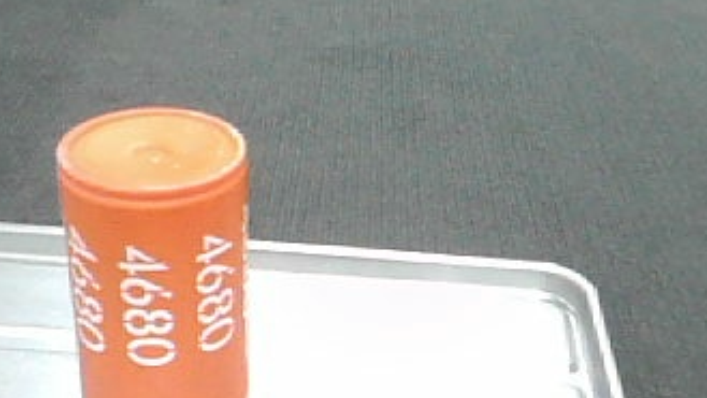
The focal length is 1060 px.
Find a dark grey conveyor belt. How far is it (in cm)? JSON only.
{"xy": [594, 44], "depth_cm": 57.1}
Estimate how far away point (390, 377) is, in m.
0.316
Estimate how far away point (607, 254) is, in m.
0.388
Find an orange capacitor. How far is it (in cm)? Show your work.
Location: (153, 280)
Edges: (69, 281), (246, 281)
Size in pixels = 246 − 69 = 177 px
Actual size ≈ 4.4 cm
Depth = focal length × actual size / size in pixels = 1060 × 4.4 / 177 = 26.4 cm
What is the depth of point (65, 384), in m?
0.301
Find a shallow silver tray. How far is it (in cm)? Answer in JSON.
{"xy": [422, 325], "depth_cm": 34.0}
